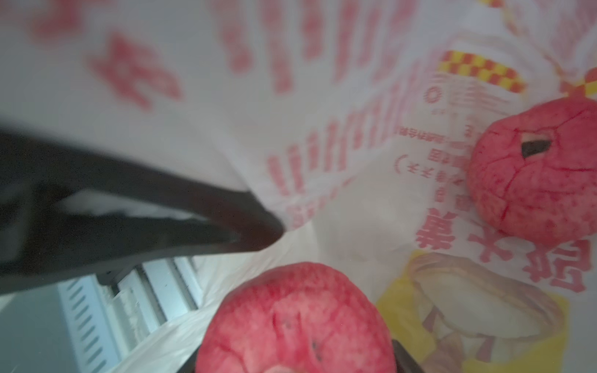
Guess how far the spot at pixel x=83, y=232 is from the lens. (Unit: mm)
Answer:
65mm.
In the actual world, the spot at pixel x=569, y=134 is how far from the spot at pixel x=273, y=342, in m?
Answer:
0.184m.
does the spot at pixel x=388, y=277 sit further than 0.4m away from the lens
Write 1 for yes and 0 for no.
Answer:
0
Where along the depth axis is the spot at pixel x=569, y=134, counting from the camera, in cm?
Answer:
13.7cm.
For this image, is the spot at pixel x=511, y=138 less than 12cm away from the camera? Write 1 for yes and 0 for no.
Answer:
0
